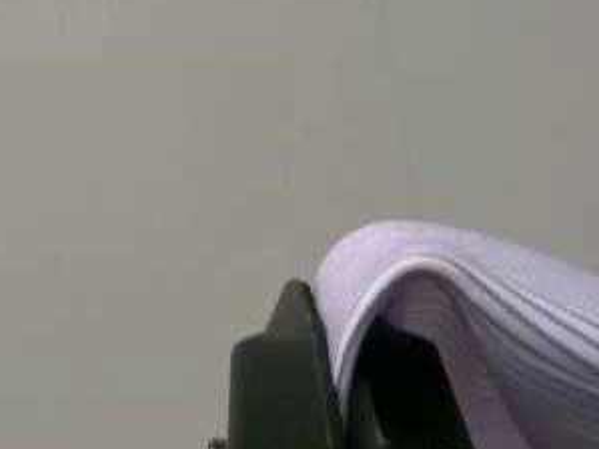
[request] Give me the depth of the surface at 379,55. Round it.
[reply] 52cm.
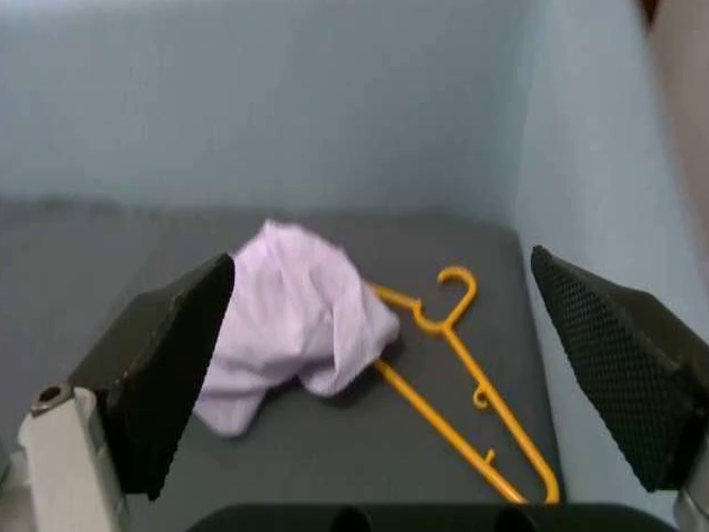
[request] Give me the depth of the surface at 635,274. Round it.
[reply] 33cm.
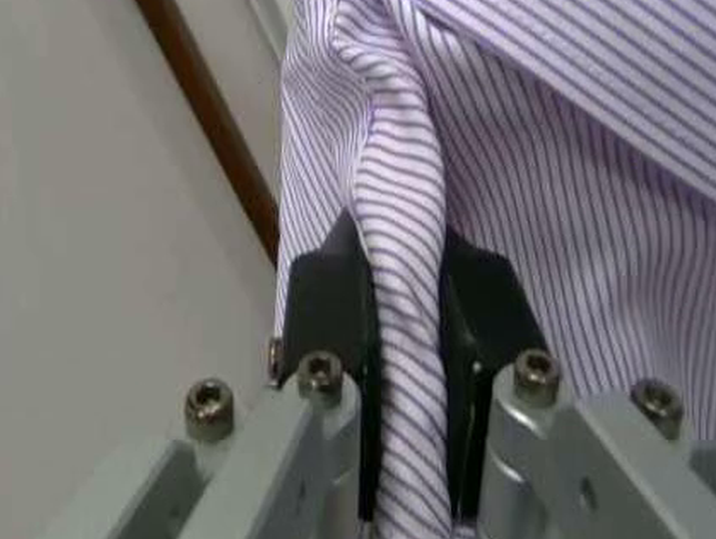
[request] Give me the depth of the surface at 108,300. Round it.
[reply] 71cm.
